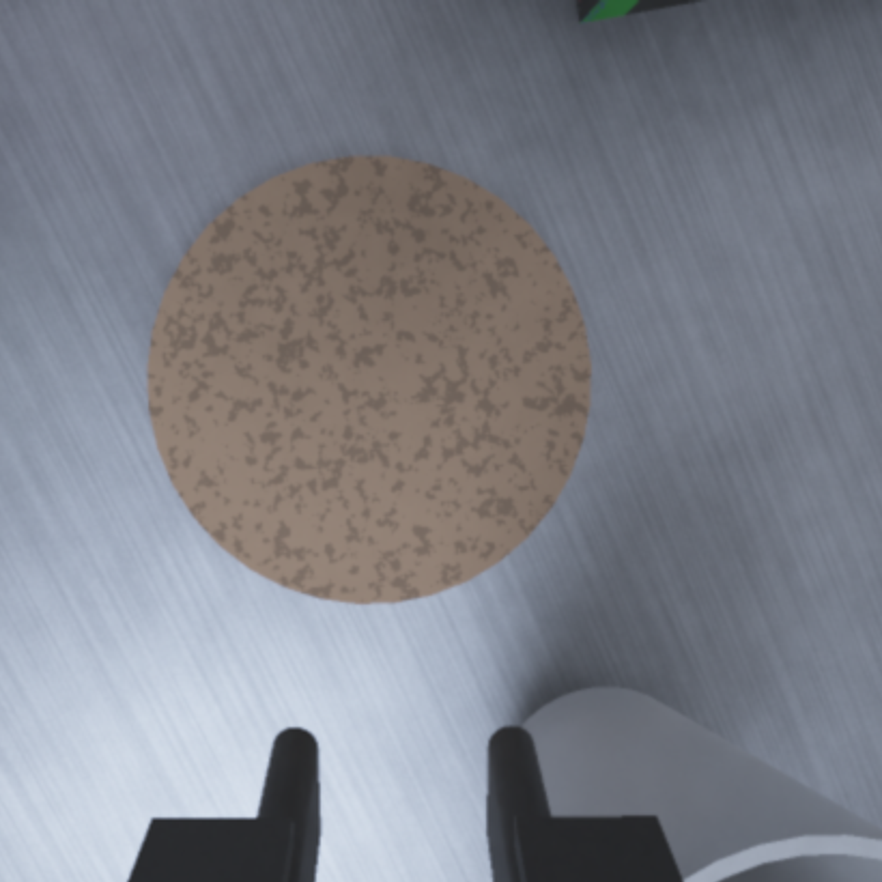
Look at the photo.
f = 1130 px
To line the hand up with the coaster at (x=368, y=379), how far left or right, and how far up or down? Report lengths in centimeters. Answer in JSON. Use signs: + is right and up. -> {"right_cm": -0.8, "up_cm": 3.9}
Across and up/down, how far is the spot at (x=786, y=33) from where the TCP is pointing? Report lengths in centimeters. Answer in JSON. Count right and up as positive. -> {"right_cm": 9.0, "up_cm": 11.7}
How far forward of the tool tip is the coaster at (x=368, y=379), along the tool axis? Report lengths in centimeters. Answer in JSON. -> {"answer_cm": 11.6}
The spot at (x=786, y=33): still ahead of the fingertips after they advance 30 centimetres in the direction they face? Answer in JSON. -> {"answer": false}
